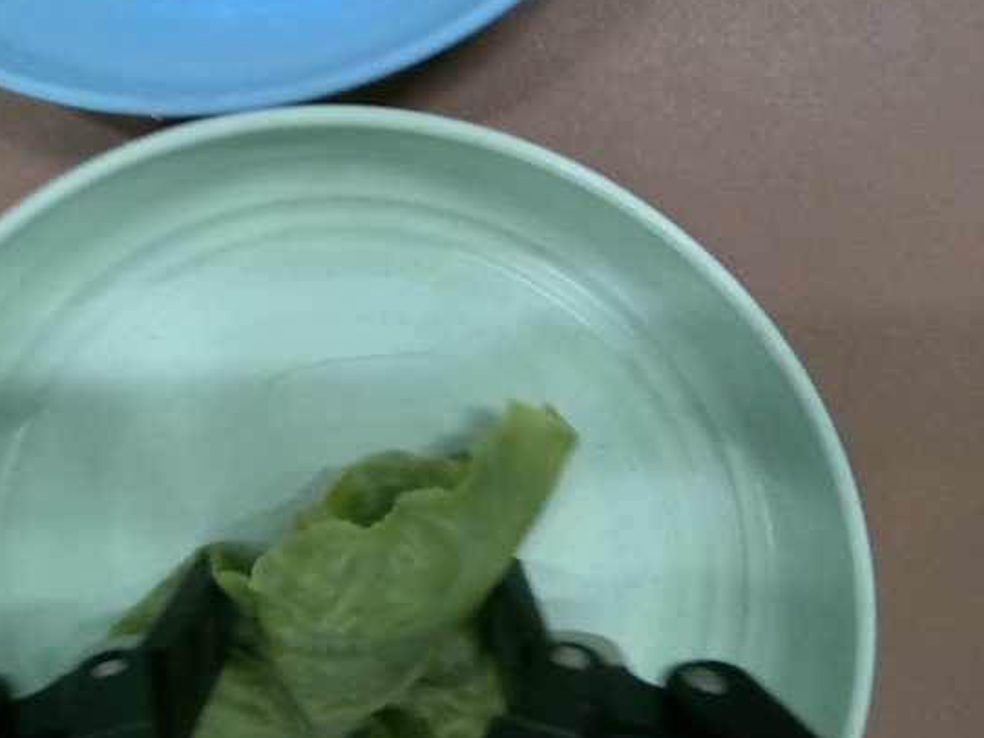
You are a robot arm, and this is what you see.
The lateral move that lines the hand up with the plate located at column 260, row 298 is 19 millimetres to the left.
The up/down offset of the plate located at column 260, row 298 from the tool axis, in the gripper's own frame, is 67 millimetres up.
